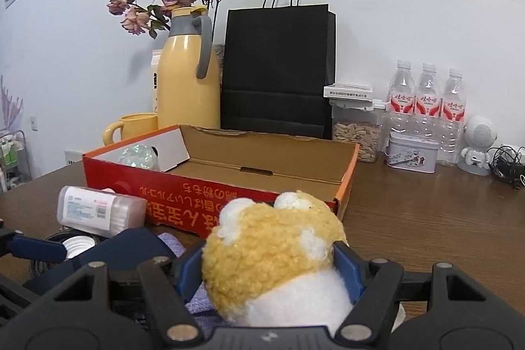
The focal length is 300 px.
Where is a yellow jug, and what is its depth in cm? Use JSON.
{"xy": [187, 68], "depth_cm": 53.7}
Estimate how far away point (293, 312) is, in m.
0.096
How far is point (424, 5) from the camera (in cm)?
54.2
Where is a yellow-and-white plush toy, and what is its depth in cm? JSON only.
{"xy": [269, 272], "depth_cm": 10.5}
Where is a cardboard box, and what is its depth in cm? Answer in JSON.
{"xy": [207, 168], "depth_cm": 51.2}
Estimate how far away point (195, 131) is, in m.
0.520
